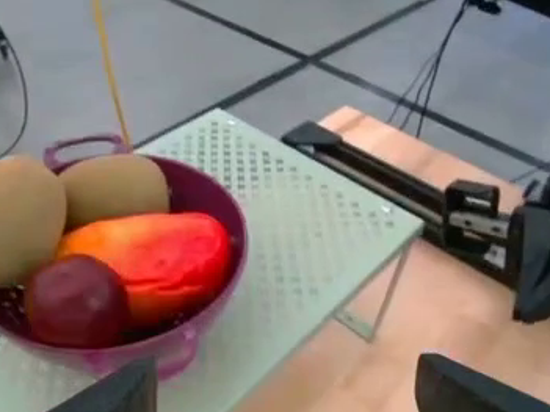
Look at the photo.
Measure the width of the dark red round fruit at 79,299 from the image. Reply in plain English.
Answer:
I'd estimate 0.045 m.
Looking at this photo, what's the depth of the magenta plastic colander bowl? Reply in plain English.
Answer:
Looks like 0.247 m.
How far does the elongated orange-red fruit at 148,256 lie from the point of view of this shot? Reply in plain English.
Answer:
0.266 m or so.
